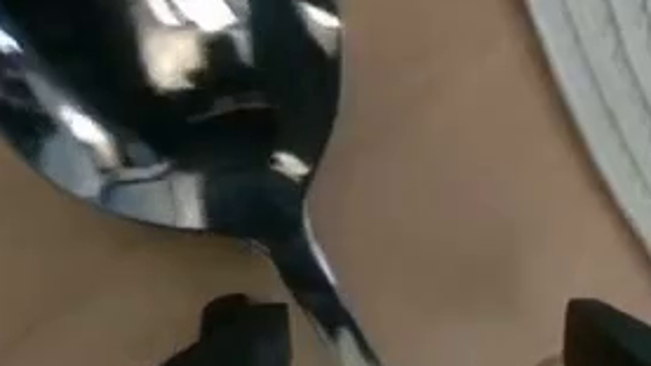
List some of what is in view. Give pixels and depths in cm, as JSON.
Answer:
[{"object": "metal spoon", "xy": [142, 3], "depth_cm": 8.9}]

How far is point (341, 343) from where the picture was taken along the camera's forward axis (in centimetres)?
10.7

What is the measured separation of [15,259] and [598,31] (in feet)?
0.277

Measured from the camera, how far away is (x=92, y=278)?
102 mm

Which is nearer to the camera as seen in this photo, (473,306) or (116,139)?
(116,139)

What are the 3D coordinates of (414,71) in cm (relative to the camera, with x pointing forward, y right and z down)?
(10.5, 1.2, -1.5)

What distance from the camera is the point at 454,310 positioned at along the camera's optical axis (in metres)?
0.114

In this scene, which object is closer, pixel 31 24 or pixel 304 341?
pixel 31 24

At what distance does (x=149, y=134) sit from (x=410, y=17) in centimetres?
3.8

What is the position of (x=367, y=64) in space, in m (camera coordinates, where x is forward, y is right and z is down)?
(0.103, 0.006, -0.016)

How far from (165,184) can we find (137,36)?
18 mm

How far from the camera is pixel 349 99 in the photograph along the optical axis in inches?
4.07

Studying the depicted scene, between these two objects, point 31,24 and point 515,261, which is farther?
point 515,261

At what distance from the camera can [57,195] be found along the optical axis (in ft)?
0.323

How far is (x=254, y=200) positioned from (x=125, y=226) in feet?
0.060

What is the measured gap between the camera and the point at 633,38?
4.20 inches

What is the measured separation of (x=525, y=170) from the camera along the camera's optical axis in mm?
111

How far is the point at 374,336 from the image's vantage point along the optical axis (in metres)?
0.112
